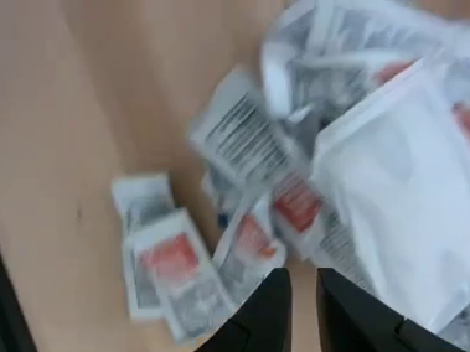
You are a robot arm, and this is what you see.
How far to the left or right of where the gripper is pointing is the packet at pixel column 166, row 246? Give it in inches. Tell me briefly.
2.1 inches to the left, more or less.

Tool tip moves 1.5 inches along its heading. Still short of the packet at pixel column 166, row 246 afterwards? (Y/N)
Y

